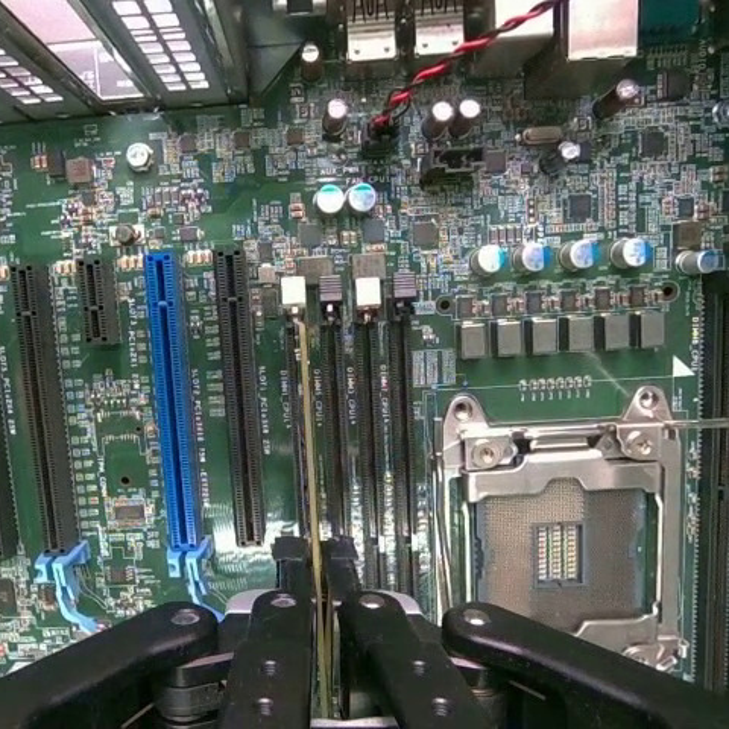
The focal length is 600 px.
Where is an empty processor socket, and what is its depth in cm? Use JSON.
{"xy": [567, 533], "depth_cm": 18.8}
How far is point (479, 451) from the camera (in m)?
0.184
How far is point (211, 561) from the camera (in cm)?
19.4
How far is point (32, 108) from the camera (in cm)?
17.1
